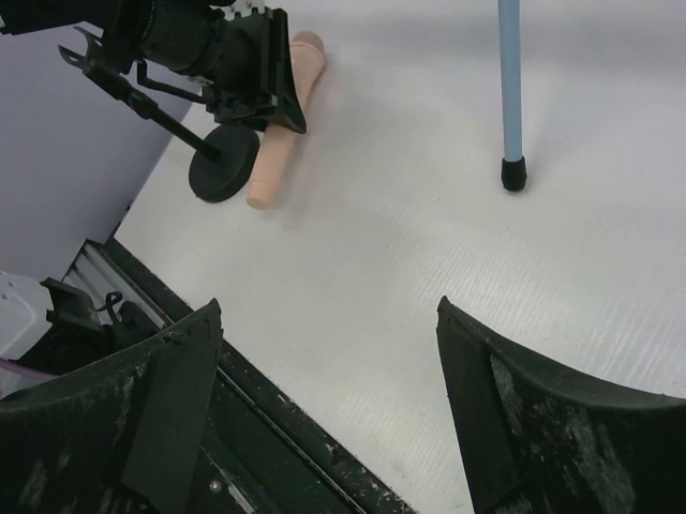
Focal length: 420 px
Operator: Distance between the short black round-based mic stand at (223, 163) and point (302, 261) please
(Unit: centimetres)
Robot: 19.1 cm
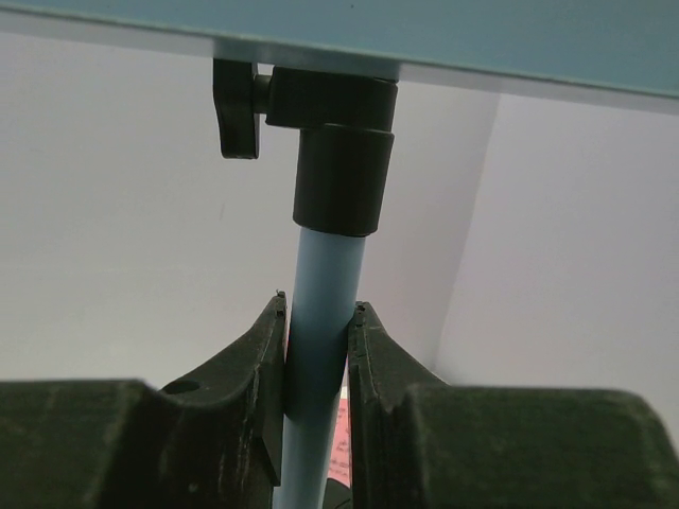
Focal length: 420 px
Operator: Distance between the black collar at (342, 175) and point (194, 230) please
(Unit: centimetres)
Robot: 50.9 cm
